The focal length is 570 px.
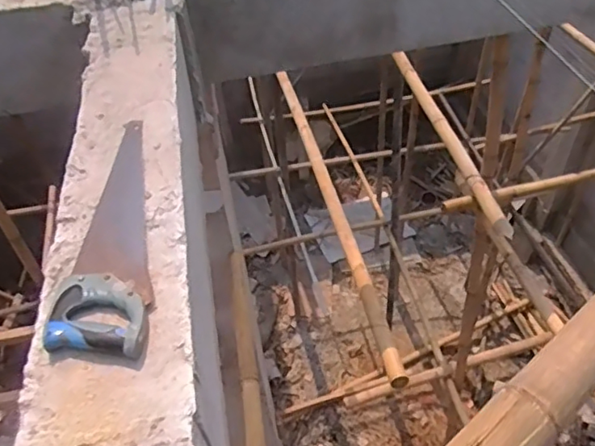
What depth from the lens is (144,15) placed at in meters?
1.413

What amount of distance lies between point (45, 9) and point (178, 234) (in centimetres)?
94.1

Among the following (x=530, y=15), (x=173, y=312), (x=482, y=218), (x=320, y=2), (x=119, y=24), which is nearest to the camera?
(x=173, y=312)

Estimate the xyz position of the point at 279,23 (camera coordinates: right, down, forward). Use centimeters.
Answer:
(-5.1, -58.9, 166.5)

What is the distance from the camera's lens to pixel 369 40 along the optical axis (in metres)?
1.754

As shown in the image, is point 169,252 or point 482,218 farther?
point 482,218

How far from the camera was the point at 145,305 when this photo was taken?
808mm

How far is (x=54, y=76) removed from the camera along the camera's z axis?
5.148 ft

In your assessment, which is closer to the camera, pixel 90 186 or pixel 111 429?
pixel 111 429

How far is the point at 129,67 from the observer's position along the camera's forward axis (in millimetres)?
1269

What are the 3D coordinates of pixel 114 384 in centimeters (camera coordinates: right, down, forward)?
(-22.9, 20.3, 73.9)

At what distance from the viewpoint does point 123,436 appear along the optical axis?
0.682 m

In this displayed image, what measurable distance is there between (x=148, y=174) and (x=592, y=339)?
2.416ft

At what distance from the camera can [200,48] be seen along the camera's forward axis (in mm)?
1683

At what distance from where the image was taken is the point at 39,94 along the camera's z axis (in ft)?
5.246

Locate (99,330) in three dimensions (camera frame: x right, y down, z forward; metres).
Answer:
(-0.255, 0.139, 0.760)

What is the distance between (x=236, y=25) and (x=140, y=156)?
0.758m

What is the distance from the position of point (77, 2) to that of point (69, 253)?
894 millimetres

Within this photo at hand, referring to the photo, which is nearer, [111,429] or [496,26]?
[111,429]

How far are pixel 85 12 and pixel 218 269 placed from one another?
0.937 m

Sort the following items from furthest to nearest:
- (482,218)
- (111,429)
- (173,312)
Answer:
(482,218), (173,312), (111,429)

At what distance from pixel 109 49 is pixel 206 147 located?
1.494ft

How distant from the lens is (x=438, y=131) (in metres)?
2.801
